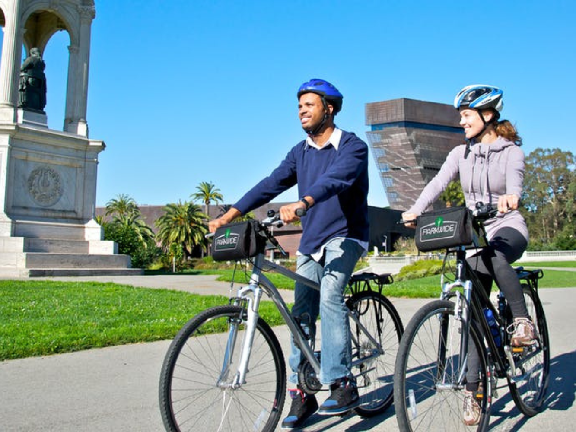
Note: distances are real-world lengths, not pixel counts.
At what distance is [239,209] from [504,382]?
2499 mm

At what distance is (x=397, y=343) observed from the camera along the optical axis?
4.13m

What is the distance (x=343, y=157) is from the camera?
3.41 metres

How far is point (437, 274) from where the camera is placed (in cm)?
2382

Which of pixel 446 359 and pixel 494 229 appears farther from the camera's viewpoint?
pixel 494 229

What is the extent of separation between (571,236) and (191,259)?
50.4 meters

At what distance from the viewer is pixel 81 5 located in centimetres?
2268

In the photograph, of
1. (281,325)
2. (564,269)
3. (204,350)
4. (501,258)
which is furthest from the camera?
(564,269)

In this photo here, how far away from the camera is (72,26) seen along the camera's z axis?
22504 millimetres

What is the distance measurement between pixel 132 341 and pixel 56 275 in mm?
12993

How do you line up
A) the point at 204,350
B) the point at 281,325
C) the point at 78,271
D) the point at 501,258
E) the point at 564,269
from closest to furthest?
the point at 204,350, the point at 501,258, the point at 281,325, the point at 78,271, the point at 564,269

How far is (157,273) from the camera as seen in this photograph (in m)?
25.9

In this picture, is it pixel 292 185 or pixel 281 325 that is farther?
pixel 281 325

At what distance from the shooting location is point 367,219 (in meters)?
3.71

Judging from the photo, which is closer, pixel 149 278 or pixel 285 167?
pixel 285 167

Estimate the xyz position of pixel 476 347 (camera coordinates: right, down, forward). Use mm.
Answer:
(990, 688, 3076)

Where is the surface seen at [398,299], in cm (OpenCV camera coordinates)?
(220, 167, 1178)

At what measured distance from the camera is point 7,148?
62.9 feet

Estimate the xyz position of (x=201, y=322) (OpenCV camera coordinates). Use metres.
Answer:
(-0.39, 0.49, 2.76)

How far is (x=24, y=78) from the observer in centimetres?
2136

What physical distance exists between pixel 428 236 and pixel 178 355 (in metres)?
1.36

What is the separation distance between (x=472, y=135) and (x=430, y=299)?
8331 millimetres

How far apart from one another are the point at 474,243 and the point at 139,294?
9471 mm
